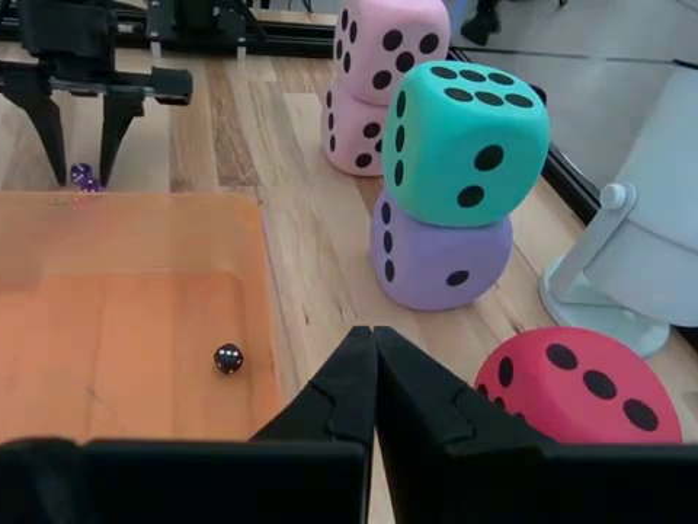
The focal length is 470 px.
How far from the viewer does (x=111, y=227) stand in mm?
312

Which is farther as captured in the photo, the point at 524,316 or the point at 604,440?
the point at 524,316

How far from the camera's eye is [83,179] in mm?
386

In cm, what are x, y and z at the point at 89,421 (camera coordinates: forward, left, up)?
(26.0, 14.7, -9.0)

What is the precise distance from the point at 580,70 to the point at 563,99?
2.125 ft

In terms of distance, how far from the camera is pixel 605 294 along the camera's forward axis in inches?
13.48

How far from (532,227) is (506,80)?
211mm

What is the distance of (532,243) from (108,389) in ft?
1.236

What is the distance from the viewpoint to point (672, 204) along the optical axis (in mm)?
295

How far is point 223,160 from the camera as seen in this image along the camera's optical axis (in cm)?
45.8

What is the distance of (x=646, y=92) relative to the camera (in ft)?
10.956

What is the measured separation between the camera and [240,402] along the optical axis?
286 millimetres

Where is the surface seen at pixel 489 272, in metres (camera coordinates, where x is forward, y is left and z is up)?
(0.346, -0.101, -0.008)

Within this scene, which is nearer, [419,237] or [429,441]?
[429,441]

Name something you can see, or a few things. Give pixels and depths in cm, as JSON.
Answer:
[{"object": "soft lilac cube die", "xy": [445, 261], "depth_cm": 32.7}, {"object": "soft red cube die", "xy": [576, 392], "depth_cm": 24.1}, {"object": "soft teal cube die", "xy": [466, 134], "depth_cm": 26.3}]

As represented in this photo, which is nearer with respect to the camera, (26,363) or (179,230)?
(26,363)

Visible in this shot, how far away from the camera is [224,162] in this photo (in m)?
0.456

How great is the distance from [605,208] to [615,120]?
3066 millimetres
